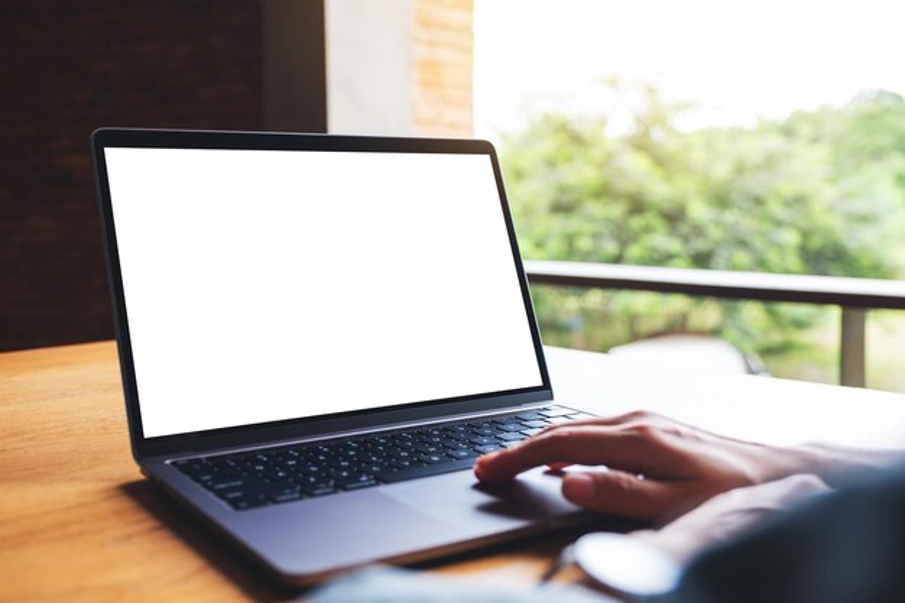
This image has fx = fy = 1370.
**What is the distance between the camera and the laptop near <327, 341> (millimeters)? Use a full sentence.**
Measured from the camera, the laptop near <327, 341> is 943 millimeters away.

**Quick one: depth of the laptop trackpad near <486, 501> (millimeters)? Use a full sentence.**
In this image, the depth of the laptop trackpad near <486, 501> is roughly 771 millimeters.

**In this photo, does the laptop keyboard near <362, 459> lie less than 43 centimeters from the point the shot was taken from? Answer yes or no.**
no

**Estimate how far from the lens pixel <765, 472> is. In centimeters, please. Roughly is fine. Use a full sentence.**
The range from the camera to pixel <765, 472> is 78 centimeters.

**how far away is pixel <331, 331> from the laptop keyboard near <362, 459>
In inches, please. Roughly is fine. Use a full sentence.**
The Euclidean distance from the laptop keyboard near <362, 459> to pixel <331, 331> measures 5 inches.

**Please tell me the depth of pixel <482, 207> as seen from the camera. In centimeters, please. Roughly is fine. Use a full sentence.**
Along the camera's viewing axis, pixel <482, 207> is 107 centimeters out.

